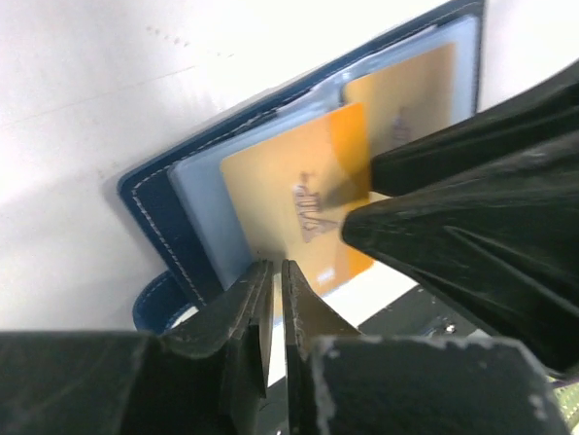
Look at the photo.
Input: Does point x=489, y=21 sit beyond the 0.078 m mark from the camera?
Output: Yes.
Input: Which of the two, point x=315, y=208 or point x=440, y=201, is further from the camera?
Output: Point x=315, y=208.
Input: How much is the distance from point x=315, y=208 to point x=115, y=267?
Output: Approx. 0.074 m.
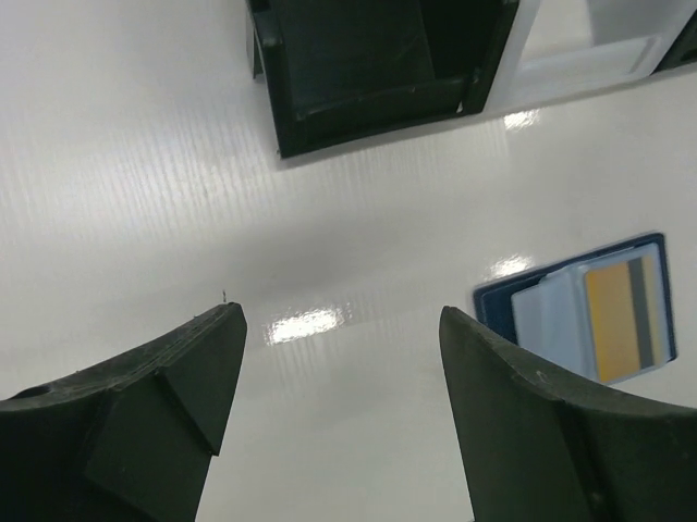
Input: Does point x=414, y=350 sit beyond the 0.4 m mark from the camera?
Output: No.
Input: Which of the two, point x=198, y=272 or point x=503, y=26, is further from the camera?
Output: Point x=198, y=272.
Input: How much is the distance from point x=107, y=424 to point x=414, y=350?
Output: Approx. 0.233 m.
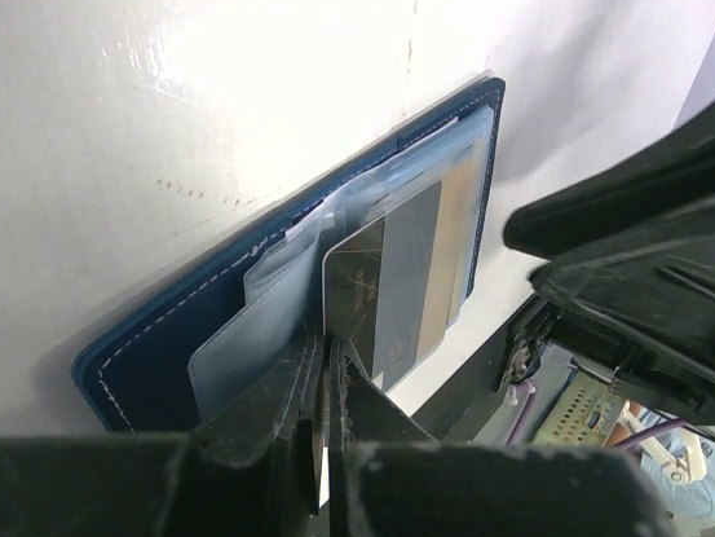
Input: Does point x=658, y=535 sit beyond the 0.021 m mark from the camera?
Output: Yes.
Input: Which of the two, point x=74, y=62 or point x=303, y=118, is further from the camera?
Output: Point x=303, y=118.
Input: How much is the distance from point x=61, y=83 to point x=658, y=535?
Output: Approx. 0.089 m.
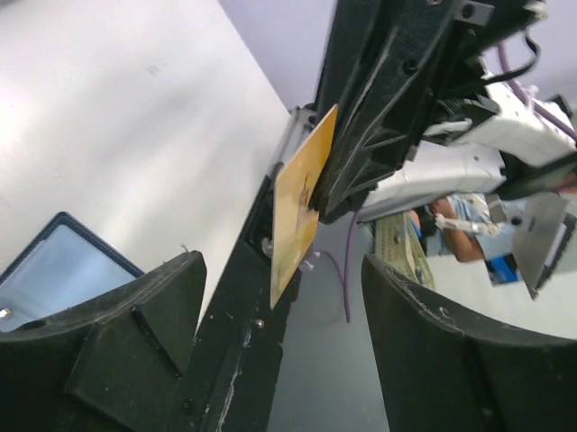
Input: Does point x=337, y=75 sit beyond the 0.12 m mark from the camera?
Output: Yes.
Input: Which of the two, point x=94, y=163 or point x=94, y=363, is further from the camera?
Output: Point x=94, y=163.
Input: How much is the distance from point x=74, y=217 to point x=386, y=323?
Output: Approx. 0.262 m.
